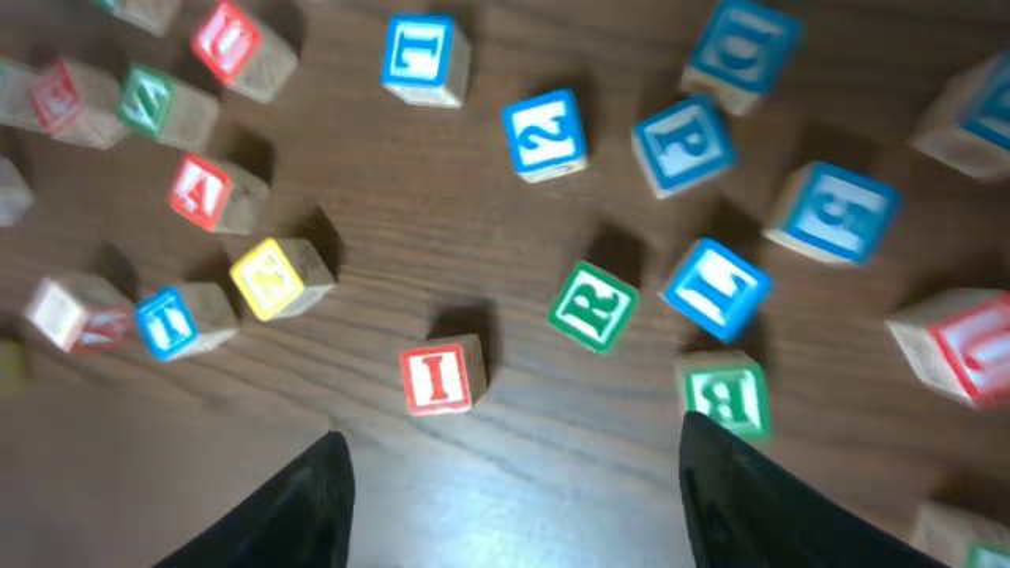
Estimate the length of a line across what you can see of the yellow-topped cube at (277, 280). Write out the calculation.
Physical span ≈ 4.0 cm
Opposite edges: (246, 300), (318, 254)
Span in the image = √((318 − 246)² + (300 − 254)²) = 85 px
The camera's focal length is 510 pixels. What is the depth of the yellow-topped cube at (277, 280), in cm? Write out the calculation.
Distance = focal length × physical span / span in the image = 510 × 4.0 / 85 = 24.0 cm
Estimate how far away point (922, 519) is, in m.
0.209
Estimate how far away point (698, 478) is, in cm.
8.7
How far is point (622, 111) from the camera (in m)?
0.233
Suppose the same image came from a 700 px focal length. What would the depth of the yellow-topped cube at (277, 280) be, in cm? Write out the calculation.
Distance = focal length × physical span / span in the image = 700 × 4.0 / 85 = 32.9 cm
